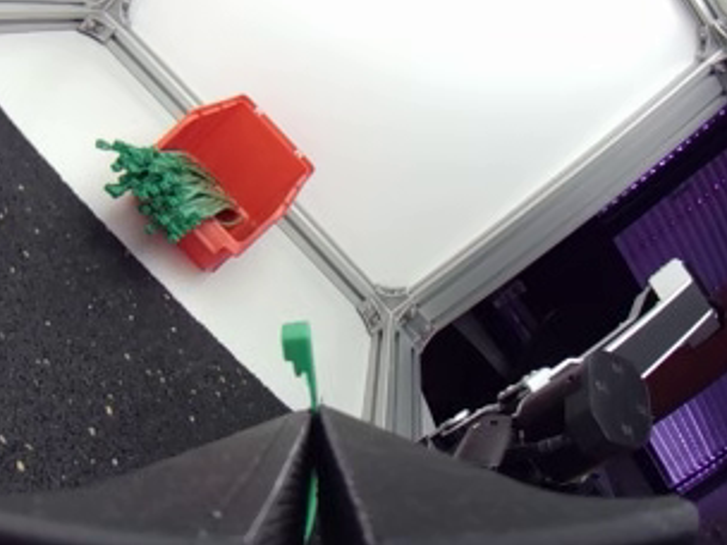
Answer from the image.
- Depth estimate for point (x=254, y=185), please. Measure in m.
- 0.714 meters
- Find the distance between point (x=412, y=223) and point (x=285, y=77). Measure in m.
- 0.303 meters
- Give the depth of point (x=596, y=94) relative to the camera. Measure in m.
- 0.760 meters
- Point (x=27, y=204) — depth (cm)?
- 39.6 centimeters
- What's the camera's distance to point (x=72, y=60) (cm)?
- 62.4 centimeters
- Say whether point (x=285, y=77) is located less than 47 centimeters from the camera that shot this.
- nope
